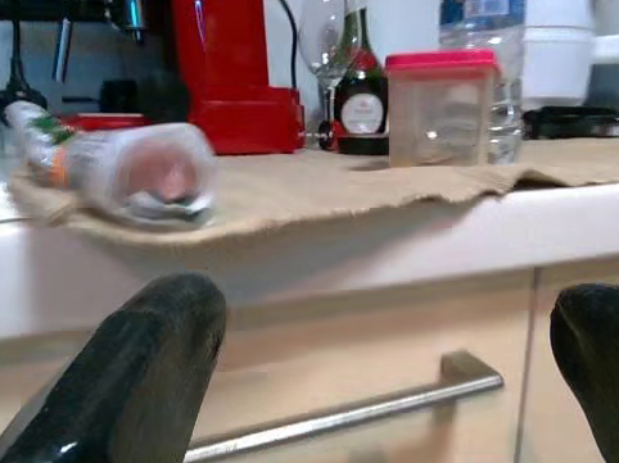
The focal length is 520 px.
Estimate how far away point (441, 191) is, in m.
0.23
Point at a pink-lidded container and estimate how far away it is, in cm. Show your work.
Position in the image: (439, 89)
Opposite edges: (389, 108), (491, 106)
Size in pixels = √((491 − 389)² + (108 − 106)²) = 102 px
Actual size ≈ 6.0 cm
Depth = focal length × actual size / size in pixels = 520 × 6.0 / 102 = 30.6 cm
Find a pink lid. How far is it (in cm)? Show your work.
Position in the image: (484, 58)
Opposite edges: (385, 61), (494, 58)
Size in pixels = √((494 − 385)² + (61 − 58)²) = 109 px
Actual size ≈ 6.2 cm
Depth = focal length × actual size / size in pixels = 520 × 6.2 / 109 = 29.6 cm
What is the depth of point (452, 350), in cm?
26.5
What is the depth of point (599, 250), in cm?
27.3
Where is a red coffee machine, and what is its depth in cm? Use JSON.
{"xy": [202, 5], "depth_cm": 51.5}
